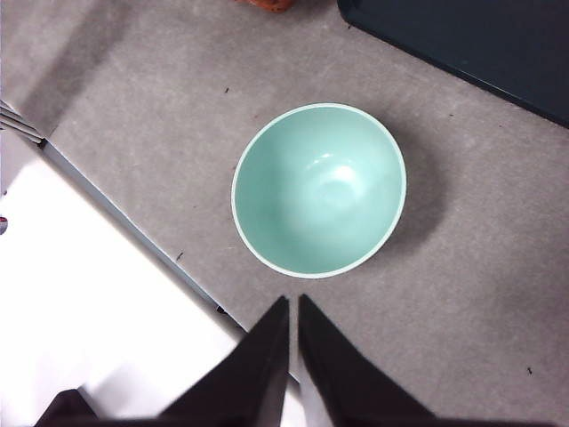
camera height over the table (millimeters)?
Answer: ~301 mm.
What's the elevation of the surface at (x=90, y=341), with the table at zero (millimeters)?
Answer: ~0 mm.
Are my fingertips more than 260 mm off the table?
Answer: No.
